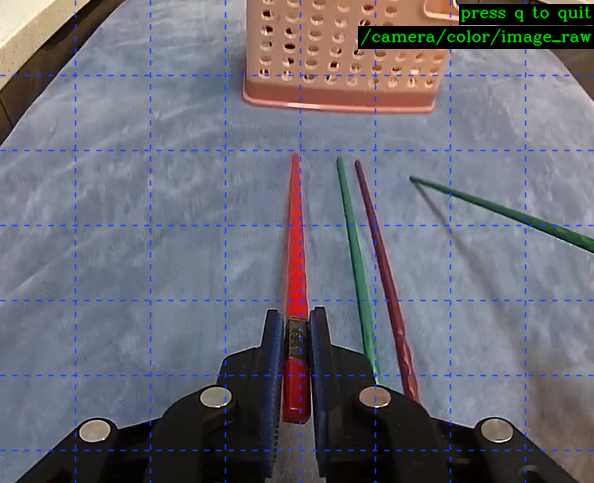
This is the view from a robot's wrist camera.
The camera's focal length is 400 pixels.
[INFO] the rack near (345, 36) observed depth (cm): 28
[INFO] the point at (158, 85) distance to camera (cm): 34
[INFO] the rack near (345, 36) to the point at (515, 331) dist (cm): 25
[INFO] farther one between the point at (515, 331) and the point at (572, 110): point at (572, 110)
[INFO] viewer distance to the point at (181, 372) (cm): 21
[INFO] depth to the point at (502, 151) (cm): 34
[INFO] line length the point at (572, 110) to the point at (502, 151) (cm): 19
